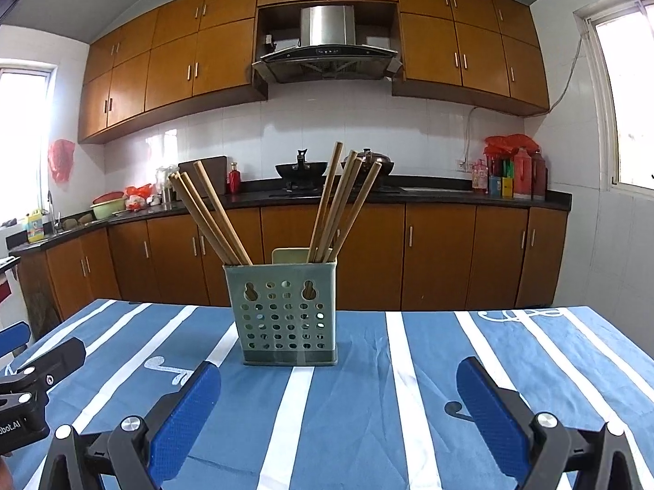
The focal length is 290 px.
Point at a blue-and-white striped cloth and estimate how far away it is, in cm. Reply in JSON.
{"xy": [343, 470], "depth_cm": 21.4}
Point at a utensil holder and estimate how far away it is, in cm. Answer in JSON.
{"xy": [282, 302], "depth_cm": 33.1}
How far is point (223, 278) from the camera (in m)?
1.548
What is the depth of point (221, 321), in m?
0.476
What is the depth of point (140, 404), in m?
0.266
